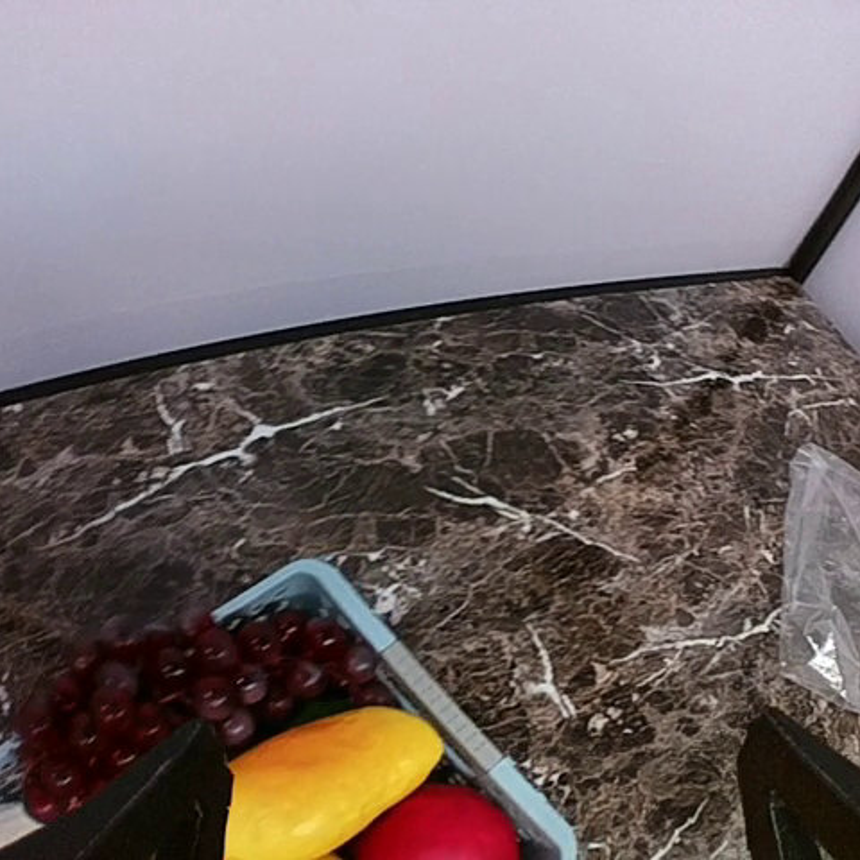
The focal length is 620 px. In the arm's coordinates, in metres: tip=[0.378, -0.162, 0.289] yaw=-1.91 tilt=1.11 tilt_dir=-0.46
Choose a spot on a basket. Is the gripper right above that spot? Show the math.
Basket: pixel (314, 586)
Going straight down, the gripper lands at: (383, 816)
Error right in the image ≈ -0.042 m
Error up in the image ≈ 0.115 m
Image right, in the arm's axes = (cos(yaw), sin(yaw)) = (cos(-1.91), sin(-1.91)) = (-0.333, -0.943)
Image up, in the arm's axes = (-sin(yaw), cos(yaw)) = (0.943, -0.333)
Move = error right * image right + error up * image up = -0.042 * (-0.333, -0.943) + 0.115 * (0.943, -0.333) = (0.122, 0.001) m
Goal = tip + move = (0.378, -0.162) + (0.122, 0.001) = (0.500, -0.161) m
Distance to move = sqrt(0.122^2 + 0.001^2) = 0.122 m
Lined up (within 0.02 m)? 0.122 >= 0.02, so no
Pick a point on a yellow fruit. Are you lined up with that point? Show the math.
Yellow fruit: pixel (314, 783)
Going straight down, the gripper lands at: (383, 816)
Error right in the image ≈ -0.031 m
Error up in the image ≈ 0.009 m
Image right, in the arm's axes = (cos(yaw), sin(yaw)) = (cos(-1.91), sin(-1.91)) = (-0.333, -0.943)
Image up, in the arm's axes = (-sin(yaw), cos(yaw)) = (0.943, -0.333)
Move = error right * image right + error up * image up = -0.031 * (-0.333, -0.943) + 0.009 * (0.943, -0.333) = (0.019, 0.026) m
Goal = tip + move = (0.378, -0.162) + (0.019, 0.026) = (0.397, -0.136) m
Distance to move = sqrt(0.019^2 + 0.026^2) = 0.032 m
Lined up (within 0.02 m)? 0.032 >= 0.02, so no
